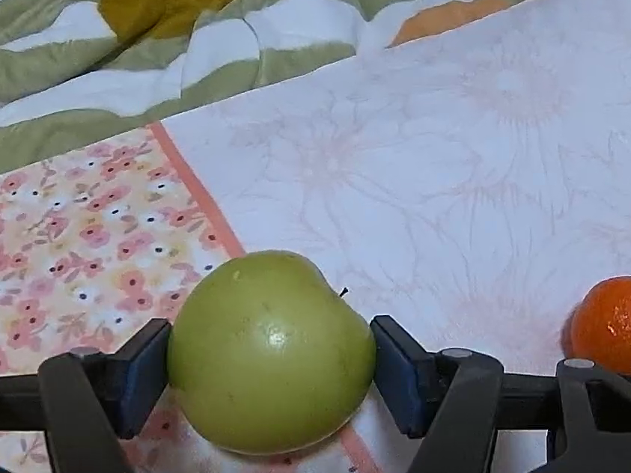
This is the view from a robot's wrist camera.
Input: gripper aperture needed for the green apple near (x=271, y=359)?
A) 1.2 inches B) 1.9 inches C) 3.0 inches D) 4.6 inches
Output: B
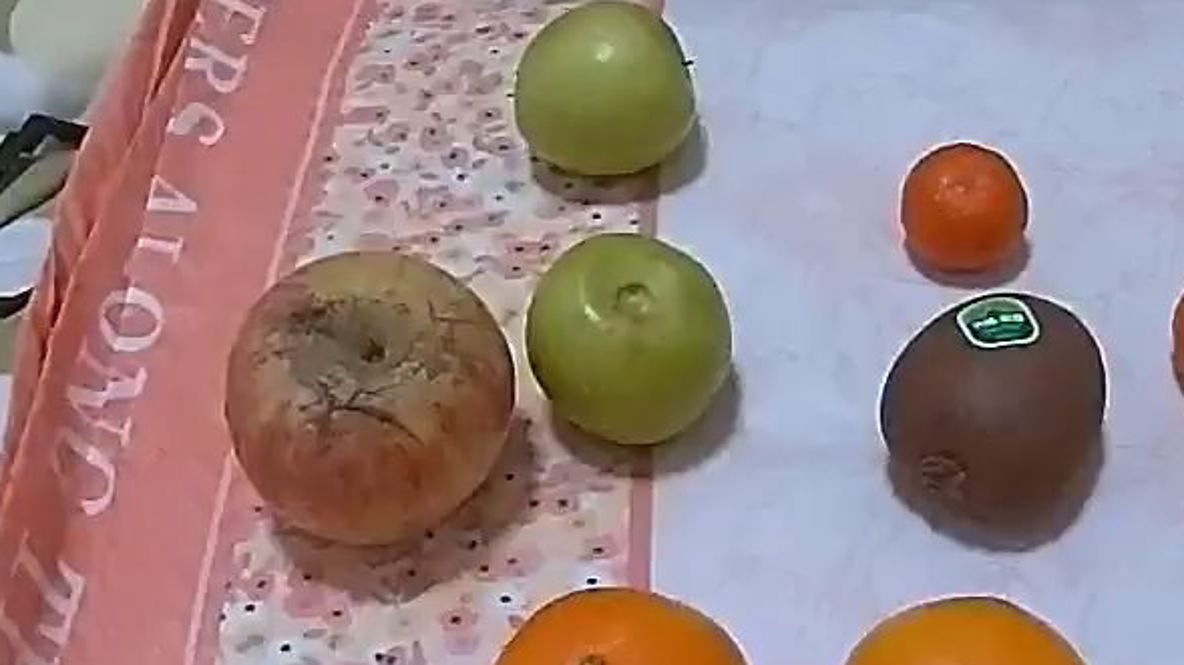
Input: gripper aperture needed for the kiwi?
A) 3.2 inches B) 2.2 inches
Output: B
